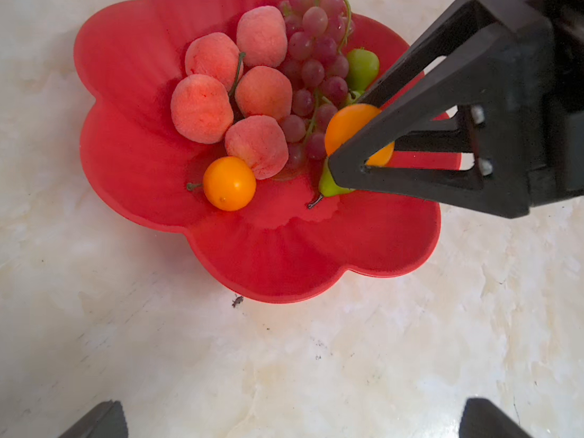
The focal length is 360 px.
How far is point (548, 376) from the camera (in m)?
0.257
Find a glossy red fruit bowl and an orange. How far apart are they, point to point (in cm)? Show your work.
Glossy red fruit bowl: pixel (275, 250), depth ≈ 22.1 cm
Orange: pixel (229, 181), depth ≈ 21.8 cm
Offset in the image plane ≈ 4.9 cm
Depth offset = 22.1 - 21.8 = 0.3 cm
Total distance = √(offset in the image plane² + depth offset²) = √(4.9² + 0.3²) = 4.9 cm
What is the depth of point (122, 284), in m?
0.206
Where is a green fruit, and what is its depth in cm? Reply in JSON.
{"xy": [364, 62], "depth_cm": 28.1}
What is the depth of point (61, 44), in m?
0.264
